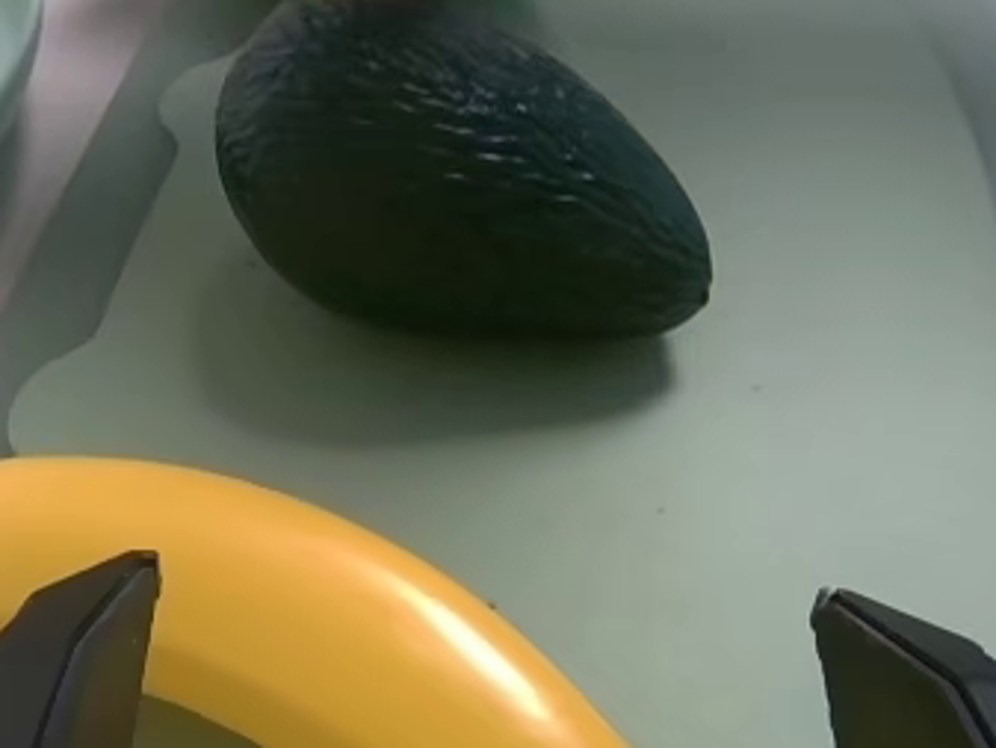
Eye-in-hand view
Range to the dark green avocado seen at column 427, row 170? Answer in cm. 20.7 cm
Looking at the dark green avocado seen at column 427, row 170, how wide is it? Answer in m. 0.083 m
